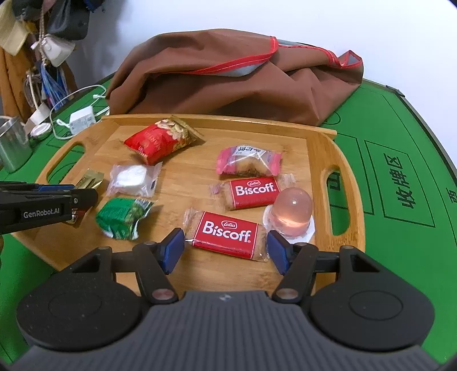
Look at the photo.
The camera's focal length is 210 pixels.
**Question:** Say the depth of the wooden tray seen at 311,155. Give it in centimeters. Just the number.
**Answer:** 24.2

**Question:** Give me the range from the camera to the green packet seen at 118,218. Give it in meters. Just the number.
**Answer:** 0.158

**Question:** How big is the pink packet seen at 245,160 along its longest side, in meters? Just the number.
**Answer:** 0.066

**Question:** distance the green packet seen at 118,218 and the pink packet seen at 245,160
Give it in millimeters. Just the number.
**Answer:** 131

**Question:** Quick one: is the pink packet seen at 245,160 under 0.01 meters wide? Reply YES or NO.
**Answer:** NO.

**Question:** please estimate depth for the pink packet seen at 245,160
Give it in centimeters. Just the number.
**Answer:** 21.2

